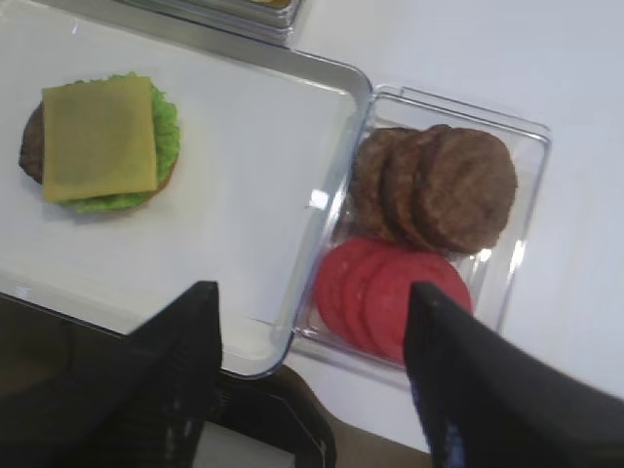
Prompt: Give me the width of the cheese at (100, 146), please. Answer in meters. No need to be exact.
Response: 0.08 m.

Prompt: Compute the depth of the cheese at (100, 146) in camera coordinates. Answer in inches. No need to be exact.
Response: 14 in.

